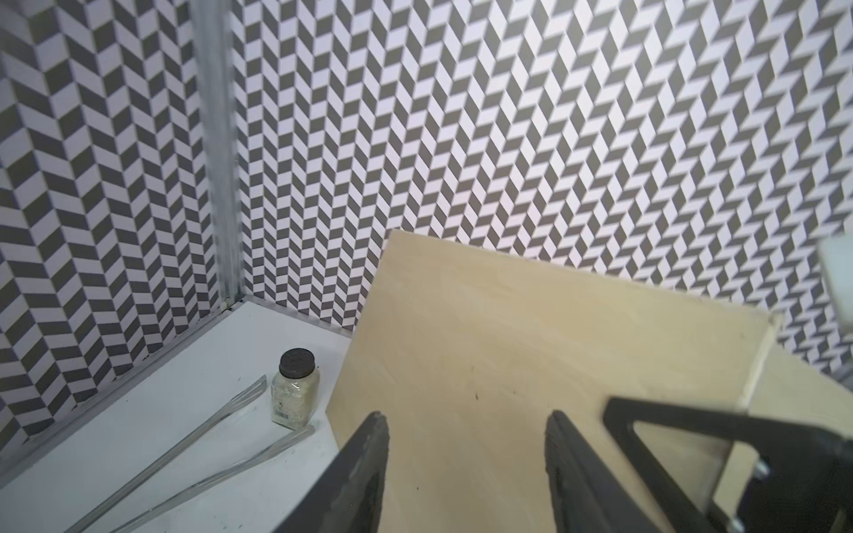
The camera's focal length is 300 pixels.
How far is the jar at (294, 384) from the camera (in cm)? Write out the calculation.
Real size ≈ 11.2 cm
Edges: (290, 428), (298, 348)
Size in pixels = sqrt((298 - 290)^2 + (428 - 348)^2) = 80 px
Distance = focal length * real size / size in pixels = 300 * 11.2 / 80 = 42.0 cm
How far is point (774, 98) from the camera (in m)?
0.385
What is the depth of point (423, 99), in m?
0.453
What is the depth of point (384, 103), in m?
0.463
